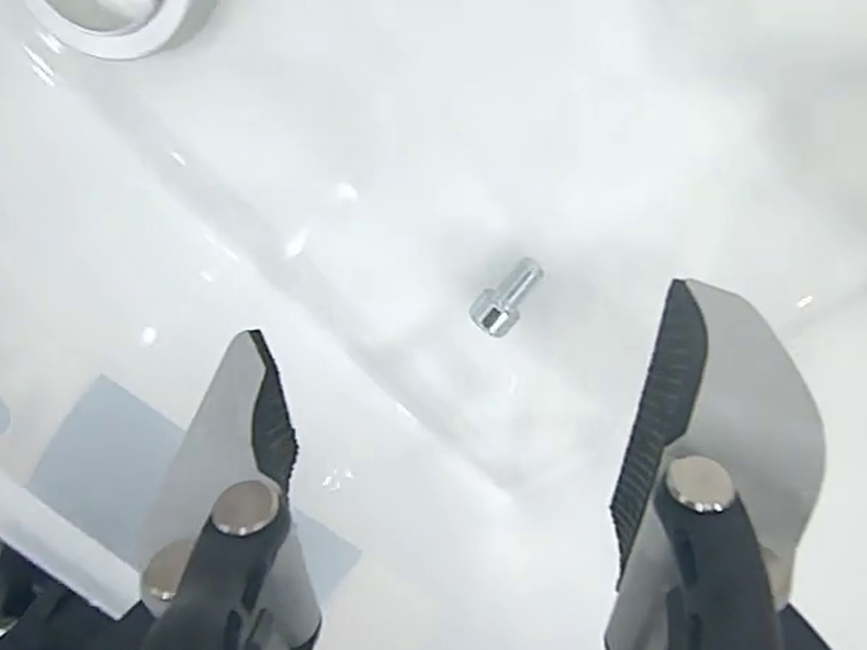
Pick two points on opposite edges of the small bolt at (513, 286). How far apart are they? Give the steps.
Real span ≈ 2.3 cm
Edges: (482, 329), (533, 261)
Apparent span = √((533 - 482)² + (329 - 261)²) = 85 px
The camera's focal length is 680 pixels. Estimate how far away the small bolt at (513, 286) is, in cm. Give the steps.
Distance from the camera = focal length × real span / apparent span = 680 × 2.3 / 85 = 18.4 cm
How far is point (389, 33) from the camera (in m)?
0.164
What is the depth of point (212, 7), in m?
0.167
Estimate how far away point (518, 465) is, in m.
0.223
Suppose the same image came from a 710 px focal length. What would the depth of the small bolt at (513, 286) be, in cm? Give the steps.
Distance from the camera = focal length × real span / apparent span = 710 × 2.3 / 85 = 19.2 cm
